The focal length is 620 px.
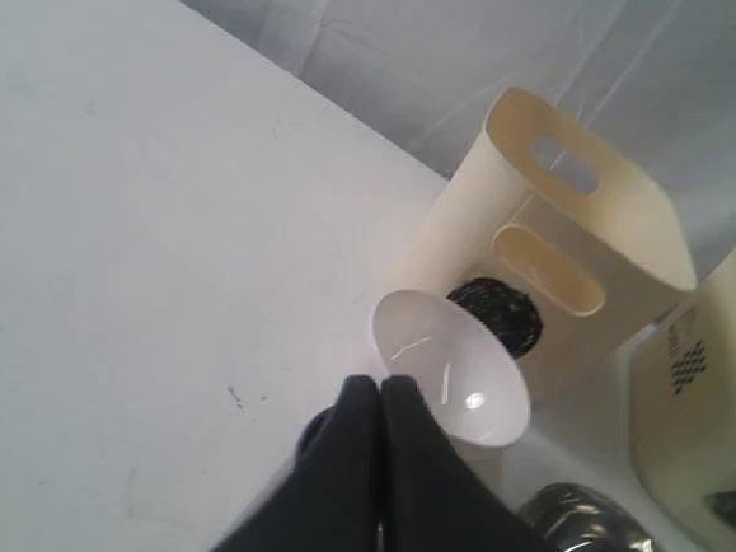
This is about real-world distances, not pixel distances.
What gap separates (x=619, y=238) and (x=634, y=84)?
0.22 meters

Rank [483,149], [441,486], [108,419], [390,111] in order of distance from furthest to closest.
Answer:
1. [390,111]
2. [483,149]
3. [108,419]
4. [441,486]

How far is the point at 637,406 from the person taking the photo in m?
0.56

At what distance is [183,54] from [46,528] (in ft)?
1.69

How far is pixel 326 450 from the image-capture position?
89mm

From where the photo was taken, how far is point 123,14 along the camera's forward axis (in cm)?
62.8

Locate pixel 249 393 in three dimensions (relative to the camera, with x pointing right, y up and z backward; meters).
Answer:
(-0.064, -0.063, -0.341)

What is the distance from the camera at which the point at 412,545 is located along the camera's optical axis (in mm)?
67

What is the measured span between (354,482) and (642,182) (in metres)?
0.57

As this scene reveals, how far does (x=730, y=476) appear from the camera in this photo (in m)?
0.44

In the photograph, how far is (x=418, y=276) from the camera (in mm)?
453

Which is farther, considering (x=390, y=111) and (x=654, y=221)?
(x=390, y=111)

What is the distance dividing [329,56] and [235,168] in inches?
11.41

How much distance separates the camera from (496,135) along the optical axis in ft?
1.87

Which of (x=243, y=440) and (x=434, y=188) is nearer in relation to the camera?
(x=243, y=440)

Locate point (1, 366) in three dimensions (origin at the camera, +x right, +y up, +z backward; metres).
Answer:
(-0.158, -0.039, -0.275)

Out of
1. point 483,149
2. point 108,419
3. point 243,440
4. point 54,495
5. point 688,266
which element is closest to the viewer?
point 54,495

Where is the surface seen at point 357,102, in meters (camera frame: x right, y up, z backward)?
(-0.012, 0.213, -0.761)

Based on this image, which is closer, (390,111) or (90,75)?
(90,75)

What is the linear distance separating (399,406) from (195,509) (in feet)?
0.68

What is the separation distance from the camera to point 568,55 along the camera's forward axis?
0.69 metres

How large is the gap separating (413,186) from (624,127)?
0.25m

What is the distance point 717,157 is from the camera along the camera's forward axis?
0.70 m
